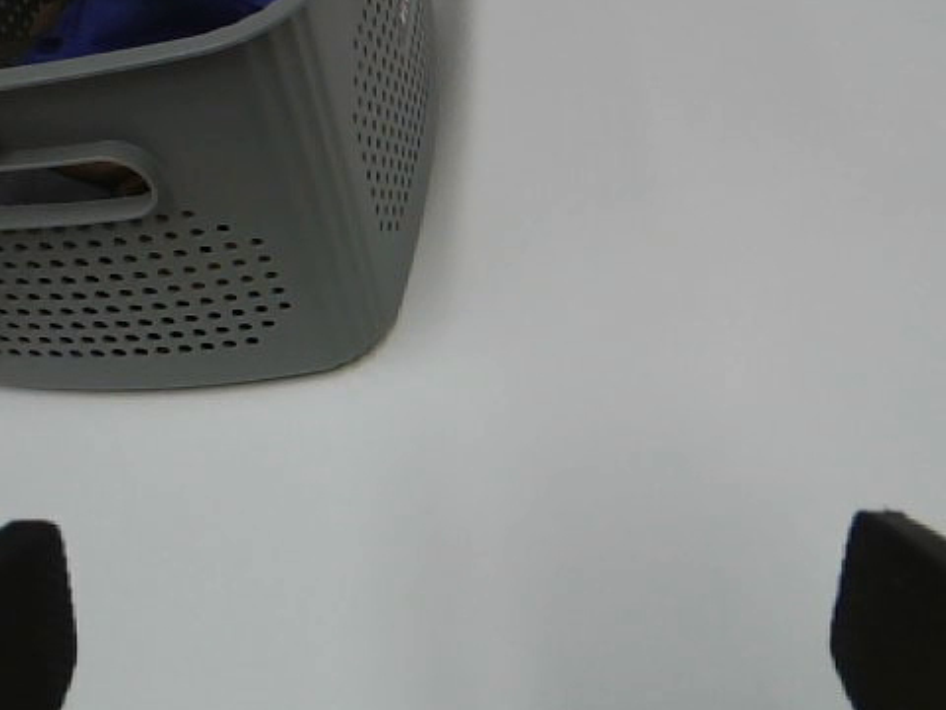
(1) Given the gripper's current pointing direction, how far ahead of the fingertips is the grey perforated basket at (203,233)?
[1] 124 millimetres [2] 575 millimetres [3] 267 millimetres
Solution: 3
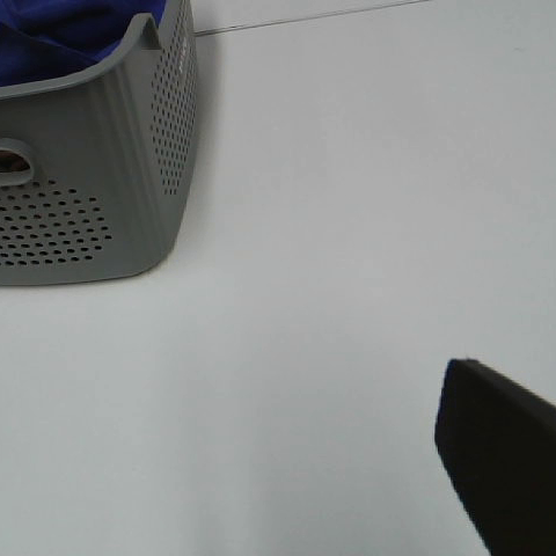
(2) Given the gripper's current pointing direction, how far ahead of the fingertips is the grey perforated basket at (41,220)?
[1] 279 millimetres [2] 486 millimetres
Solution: 1
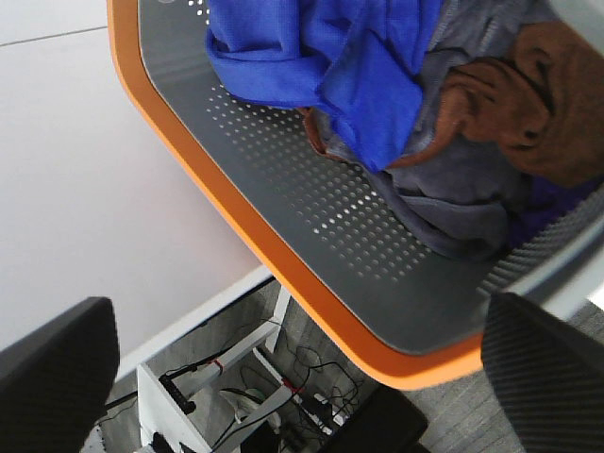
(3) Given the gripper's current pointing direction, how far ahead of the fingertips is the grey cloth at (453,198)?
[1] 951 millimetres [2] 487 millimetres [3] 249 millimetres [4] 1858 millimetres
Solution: 3
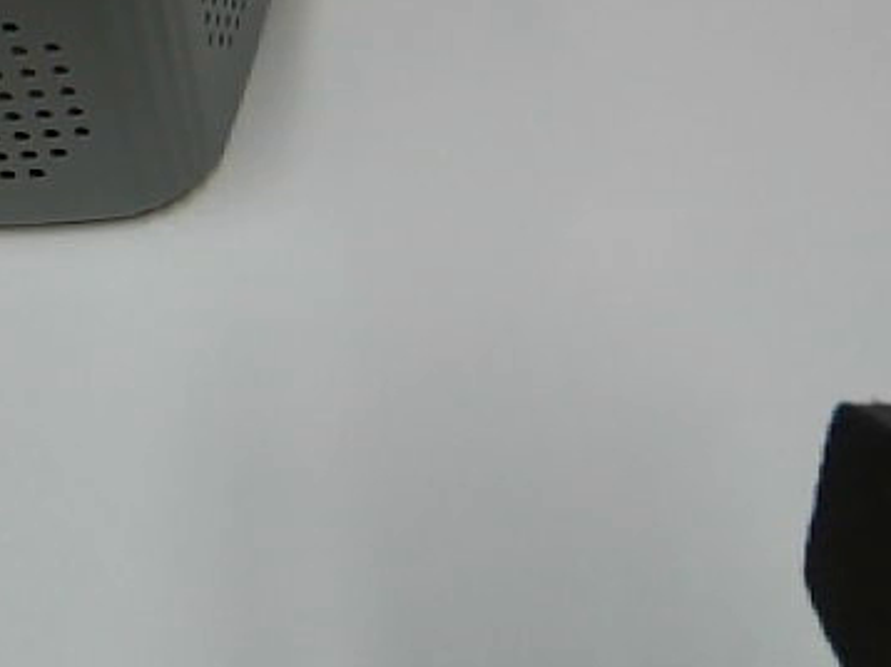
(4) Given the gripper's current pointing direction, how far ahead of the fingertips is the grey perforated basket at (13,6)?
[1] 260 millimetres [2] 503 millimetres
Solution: 1
